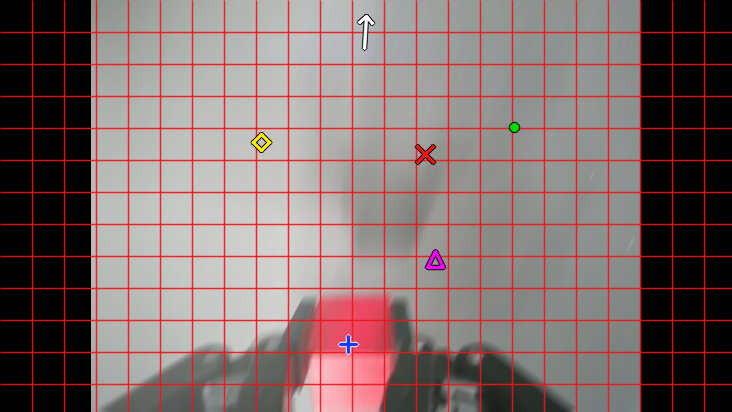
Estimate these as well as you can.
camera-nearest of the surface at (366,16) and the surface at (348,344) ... the surface at (348,344)
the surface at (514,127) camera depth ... 18.7 centimetres
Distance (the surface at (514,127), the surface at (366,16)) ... 10.0 centimetres
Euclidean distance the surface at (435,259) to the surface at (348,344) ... 9.6 centimetres
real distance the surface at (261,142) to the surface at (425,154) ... 9.2 centimetres
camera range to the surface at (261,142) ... 18.3 centimetres
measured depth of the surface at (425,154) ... 18.9 centimetres
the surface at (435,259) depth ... 21.1 centimetres
